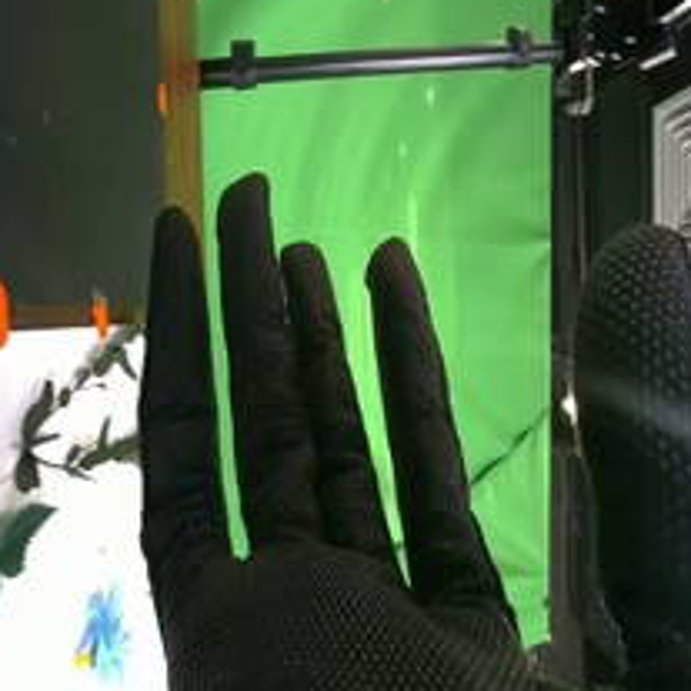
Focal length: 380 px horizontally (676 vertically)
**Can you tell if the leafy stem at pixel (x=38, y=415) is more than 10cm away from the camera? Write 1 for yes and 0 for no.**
1

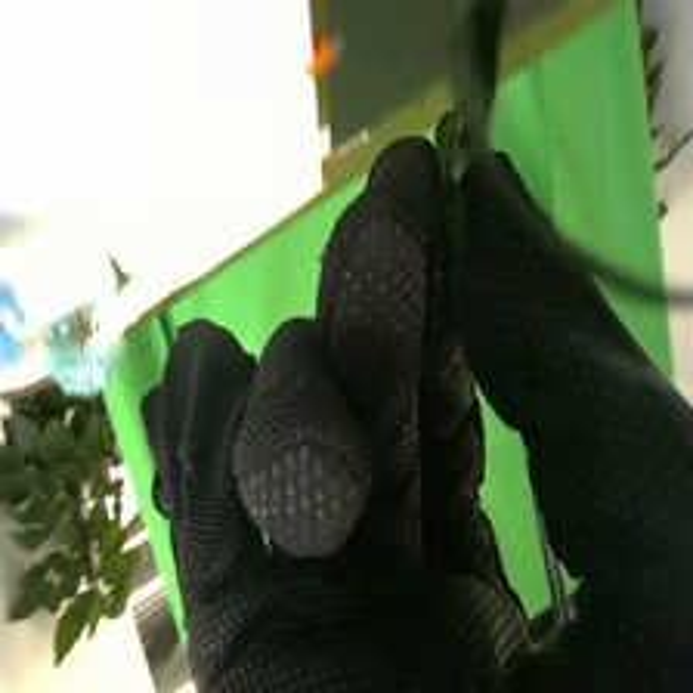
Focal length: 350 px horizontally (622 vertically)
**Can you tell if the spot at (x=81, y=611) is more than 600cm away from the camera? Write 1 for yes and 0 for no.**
0

